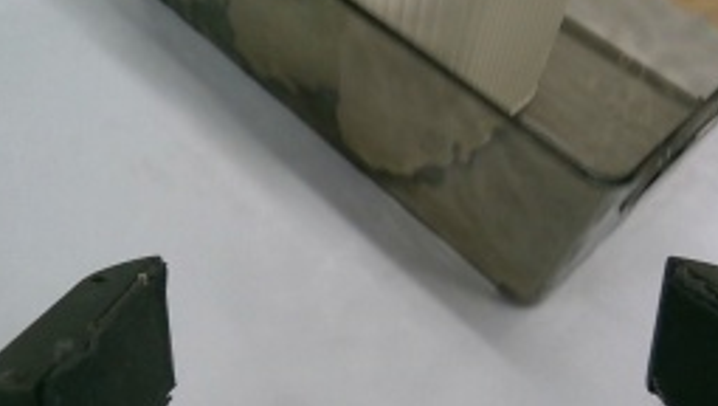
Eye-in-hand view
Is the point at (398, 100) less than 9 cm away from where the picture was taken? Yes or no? No.
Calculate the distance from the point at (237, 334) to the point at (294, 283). About 0.03 m.
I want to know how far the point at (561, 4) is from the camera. About 0.24 m.
